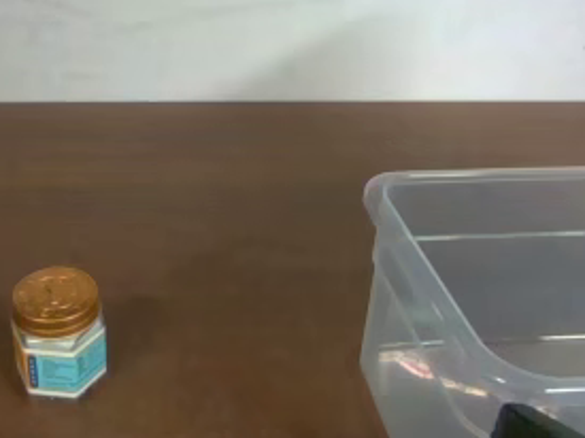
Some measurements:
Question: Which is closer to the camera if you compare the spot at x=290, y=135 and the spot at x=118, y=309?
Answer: the spot at x=118, y=309

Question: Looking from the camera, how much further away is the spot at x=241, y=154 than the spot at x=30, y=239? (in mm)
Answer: about 130 millimeters

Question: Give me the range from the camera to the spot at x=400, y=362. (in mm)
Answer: about 324 millimeters

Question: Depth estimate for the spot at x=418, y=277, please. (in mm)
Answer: about 284 millimeters

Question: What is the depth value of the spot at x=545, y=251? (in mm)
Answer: about 370 millimeters

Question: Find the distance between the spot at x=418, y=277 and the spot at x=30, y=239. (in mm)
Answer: about 248 millimeters

